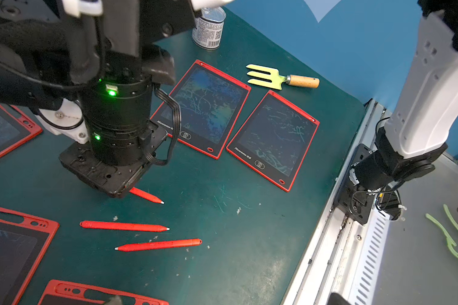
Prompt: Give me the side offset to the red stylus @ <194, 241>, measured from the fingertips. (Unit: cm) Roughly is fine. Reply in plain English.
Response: 4cm left, more or less.

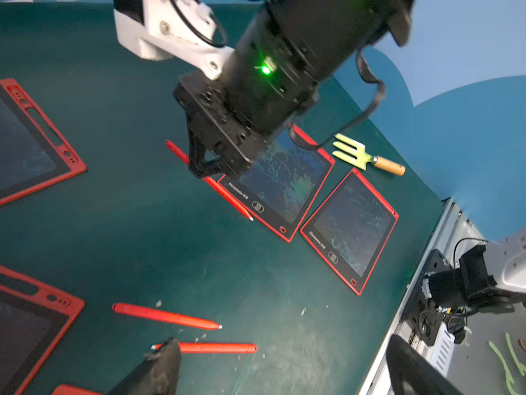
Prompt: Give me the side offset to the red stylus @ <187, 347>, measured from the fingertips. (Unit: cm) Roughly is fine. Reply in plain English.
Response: 11cm left, more or less.

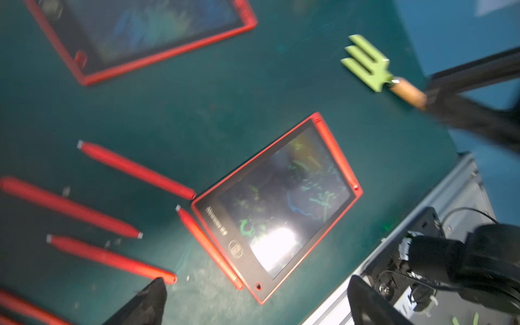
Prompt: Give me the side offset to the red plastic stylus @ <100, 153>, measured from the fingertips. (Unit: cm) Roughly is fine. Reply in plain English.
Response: 16cm left, more or less.

